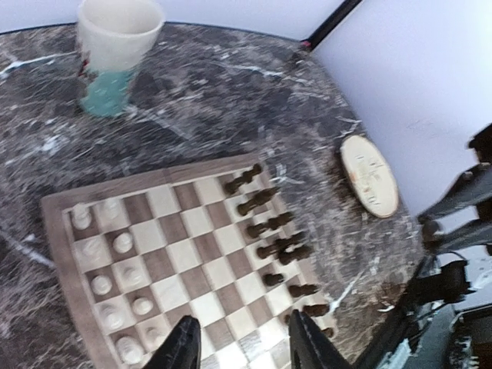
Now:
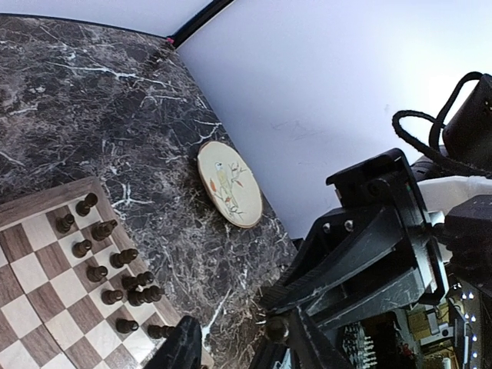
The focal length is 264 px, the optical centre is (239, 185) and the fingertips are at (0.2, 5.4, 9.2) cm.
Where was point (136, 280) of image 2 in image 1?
[288, 241]
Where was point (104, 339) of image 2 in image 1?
[251, 288]
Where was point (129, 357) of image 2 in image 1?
[268, 308]
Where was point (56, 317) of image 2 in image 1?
[214, 261]
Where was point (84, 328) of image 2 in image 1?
[235, 275]
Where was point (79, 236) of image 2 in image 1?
[242, 199]
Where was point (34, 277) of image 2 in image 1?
[199, 226]
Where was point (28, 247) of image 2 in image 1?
[198, 201]
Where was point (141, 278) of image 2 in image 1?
[294, 239]
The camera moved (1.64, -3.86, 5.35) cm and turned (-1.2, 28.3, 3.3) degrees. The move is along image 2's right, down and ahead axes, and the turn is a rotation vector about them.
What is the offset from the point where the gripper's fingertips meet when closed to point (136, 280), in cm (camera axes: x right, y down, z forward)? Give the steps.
In image 1: (288, 241)
Lens distortion: too large to triangulate
Estimated depth: about 24.9 cm
Right of the camera: about -10.7 cm
Down from the camera: about 9.9 cm
From the fingertips = (right, down, depth) - fingertips = (-10.7, 9.9, 24.9) - (0.2, 5.4, 9.2) = (-10.9, 4.5, 15.7) cm
Is that point where the fingertips would close? no
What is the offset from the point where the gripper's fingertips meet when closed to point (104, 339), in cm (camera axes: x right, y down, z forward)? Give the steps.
In image 1: (251, 288)
Lens distortion: too large to triangulate
Estimated depth: about 20.7 cm
Right of the camera: about -13.3 cm
Down from the camera: about 15.2 cm
From the fingertips = (right, down, depth) - fingertips = (-13.3, 15.2, 20.7) - (0.2, 5.4, 9.2) = (-13.5, 9.8, 11.5) cm
Is that point where the fingertips would close? no
